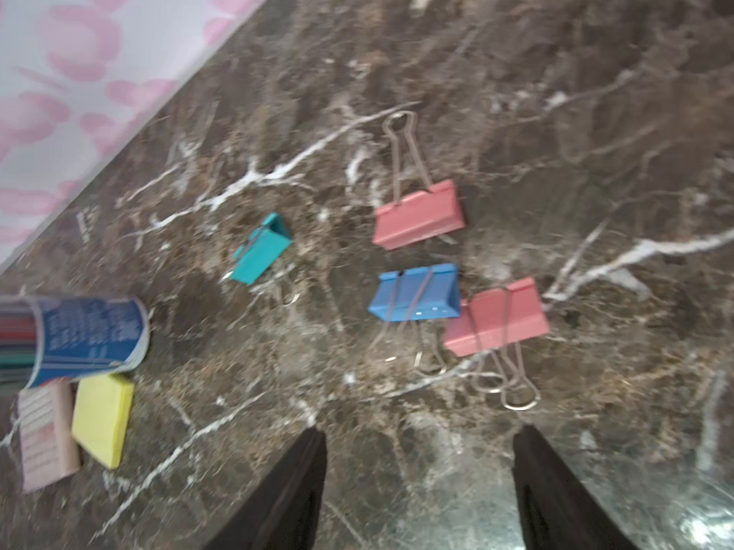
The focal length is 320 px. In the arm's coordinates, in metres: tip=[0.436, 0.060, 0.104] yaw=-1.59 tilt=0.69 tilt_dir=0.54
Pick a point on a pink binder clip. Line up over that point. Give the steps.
Pink binder clip: at (425, 215)
Where the gripper would land: (484, 378)
Gap right in the picture ≈ -0.028 m
Gap up in the picture ≈ 0.085 m
Picture right, in the arm's axes = (cos(yaw), sin(yaw)) = (cos(-1.59), sin(-1.59)) = (-0.019, -1.000)
Picture up, in the arm's axes = (-sin(yaw), cos(yaw)) = (1.000, -0.019)
Move = gap right · picture right + gap up · picture up = -0.028 · (-0.019, -1.000) + 0.085 · (1.000, -0.019) = (0.086, 0.026) m
Target = tip + move = (0.436, 0.060) + (0.086, 0.026) = (0.522, 0.086) m
Distance to move = √(0.086² + 0.026²) = 0.090 m
Lined up before the move (within 0.02 m)? 0.090 ≥ 0.02, so no
